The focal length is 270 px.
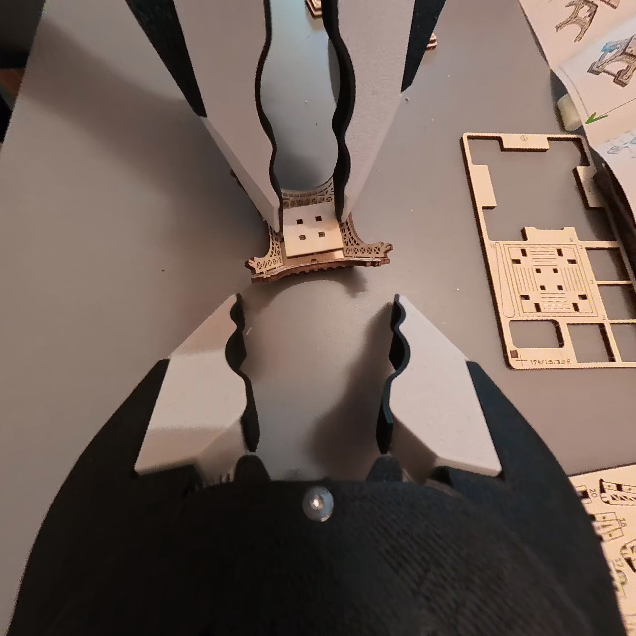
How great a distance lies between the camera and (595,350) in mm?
154

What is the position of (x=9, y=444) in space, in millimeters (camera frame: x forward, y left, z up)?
(130, 150, -62)

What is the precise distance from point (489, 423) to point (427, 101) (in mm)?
235

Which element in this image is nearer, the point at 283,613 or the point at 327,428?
the point at 283,613

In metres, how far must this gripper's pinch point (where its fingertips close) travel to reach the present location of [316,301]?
0.006

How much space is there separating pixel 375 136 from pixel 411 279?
0.080 meters

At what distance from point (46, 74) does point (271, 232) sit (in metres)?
0.214

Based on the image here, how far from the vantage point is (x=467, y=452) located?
0.062 metres

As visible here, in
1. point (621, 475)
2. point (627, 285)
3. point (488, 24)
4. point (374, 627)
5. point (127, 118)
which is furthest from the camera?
point (488, 24)

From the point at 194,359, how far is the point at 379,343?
9.8 centimetres

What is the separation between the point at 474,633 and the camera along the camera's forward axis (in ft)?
0.120

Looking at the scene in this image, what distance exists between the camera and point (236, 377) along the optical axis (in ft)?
0.266

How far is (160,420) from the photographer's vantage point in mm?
68

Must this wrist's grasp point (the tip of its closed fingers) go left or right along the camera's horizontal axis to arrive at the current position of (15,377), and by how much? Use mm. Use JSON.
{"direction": "left", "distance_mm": 156}

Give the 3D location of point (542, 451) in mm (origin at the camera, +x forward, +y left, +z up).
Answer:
(62, -52, -31)

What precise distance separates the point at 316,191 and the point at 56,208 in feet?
0.528

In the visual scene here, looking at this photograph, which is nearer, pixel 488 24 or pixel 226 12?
pixel 226 12

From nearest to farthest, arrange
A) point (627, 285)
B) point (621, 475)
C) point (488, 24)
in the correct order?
point (621, 475) < point (627, 285) < point (488, 24)

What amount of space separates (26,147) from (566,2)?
0.414 m

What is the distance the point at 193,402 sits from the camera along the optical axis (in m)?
0.073

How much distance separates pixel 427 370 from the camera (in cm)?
8.4

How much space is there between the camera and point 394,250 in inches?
6.59

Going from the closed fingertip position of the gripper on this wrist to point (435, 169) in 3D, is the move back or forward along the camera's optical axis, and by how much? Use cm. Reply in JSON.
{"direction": "forward", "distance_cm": 3.2}

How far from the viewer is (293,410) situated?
5.50 inches

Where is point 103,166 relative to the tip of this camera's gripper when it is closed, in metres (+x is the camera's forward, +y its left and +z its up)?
(0.022, 0.140, 0.085)

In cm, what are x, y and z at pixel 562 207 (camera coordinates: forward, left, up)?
(18.0, -16.5, 7.5)

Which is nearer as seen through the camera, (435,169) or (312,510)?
(312,510)
